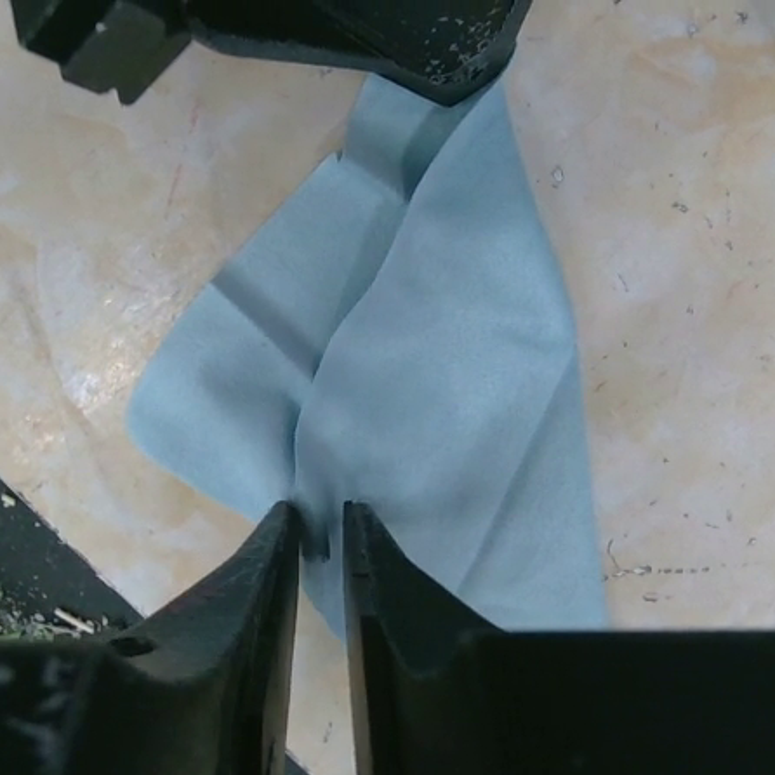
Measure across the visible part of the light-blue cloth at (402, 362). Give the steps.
True size: about 9.5 cm
Opposite edges: (136, 392), (575, 343)
Size in pixels = sqrt((575 - 136)^2 + (392 - 343)^2) = 442 px
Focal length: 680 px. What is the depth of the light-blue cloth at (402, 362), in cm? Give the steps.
Depth = focal length * true size / size in pixels = 680 * 9.5 / 442 = 14.6 cm
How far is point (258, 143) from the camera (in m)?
0.14
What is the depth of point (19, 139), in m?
0.13
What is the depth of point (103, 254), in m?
0.14
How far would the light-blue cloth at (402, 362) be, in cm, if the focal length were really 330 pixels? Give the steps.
Depth = focal length * true size / size in pixels = 330 * 9.5 / 442 = 7.1 cm
